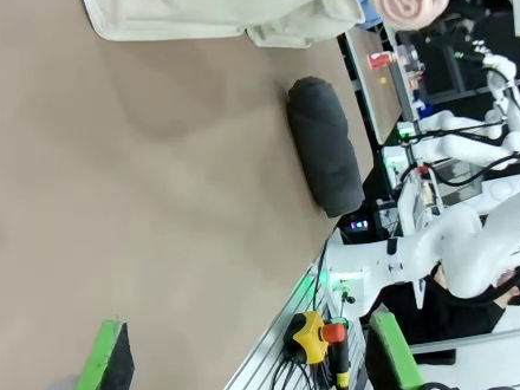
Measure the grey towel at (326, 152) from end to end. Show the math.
Actual span: about 21.2 cm
Edges: (304, 79), (345, 214)
Span in pixels = sqrt((345 - 304)^2 + (214 - 79)^2) = 141 px
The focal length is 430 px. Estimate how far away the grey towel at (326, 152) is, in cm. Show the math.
Distance = focal length * actual span / span in pixels = 430 * 21.2 / 141 = 64.7 cm
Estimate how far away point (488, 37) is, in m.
3.59
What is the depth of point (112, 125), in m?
0.31
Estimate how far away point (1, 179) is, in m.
0.22
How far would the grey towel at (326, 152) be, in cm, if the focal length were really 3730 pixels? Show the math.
Distance = focal length * actual span / span in pixels = 3730 * 21.2 / 141 = 560.8 cm
